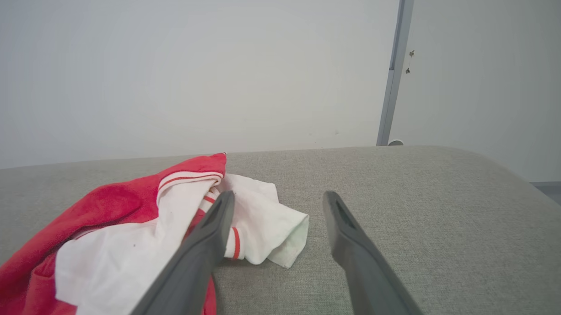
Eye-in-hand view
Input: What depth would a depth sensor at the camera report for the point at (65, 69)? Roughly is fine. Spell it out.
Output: Four hundred thirty-eight millimetres.
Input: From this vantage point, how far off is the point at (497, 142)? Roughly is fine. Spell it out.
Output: Five hundred sixty-three millimetres.
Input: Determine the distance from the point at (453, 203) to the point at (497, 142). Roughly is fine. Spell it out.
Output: Four hundred ninety-four millimetres.
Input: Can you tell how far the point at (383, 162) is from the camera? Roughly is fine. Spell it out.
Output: Three hundred fifteen millimetres.
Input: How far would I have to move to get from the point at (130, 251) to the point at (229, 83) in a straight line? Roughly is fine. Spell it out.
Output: Three hundred sixty-eight millimetres.
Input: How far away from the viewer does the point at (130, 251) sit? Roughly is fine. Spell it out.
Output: One hundred fifty-eight millimetres.
